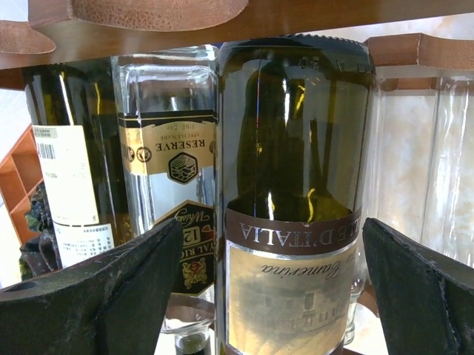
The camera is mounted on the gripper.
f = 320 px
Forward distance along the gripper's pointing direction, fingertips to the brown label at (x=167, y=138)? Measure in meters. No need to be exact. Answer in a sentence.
The axial distance from the jaws to the brown label at (x=167, y=138) is 0.06 m.

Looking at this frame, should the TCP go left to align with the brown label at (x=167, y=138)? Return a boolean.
true

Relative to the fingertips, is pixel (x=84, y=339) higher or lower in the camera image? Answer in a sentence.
In the camera image, pixel (x=84, y=339) appears lower than the fingertips.

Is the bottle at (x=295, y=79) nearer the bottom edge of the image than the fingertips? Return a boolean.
False.

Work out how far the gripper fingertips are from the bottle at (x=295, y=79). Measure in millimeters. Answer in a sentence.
Distance from the claw tips to the bottle at (x=295, y=79) is estimated at 66 mm.

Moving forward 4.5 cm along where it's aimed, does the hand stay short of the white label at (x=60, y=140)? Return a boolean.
true

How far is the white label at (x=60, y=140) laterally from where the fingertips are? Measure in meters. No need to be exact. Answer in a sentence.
The off-center distance of the white label at (x=60, y=140) from the gripper centerline is 0.16 m to the left.

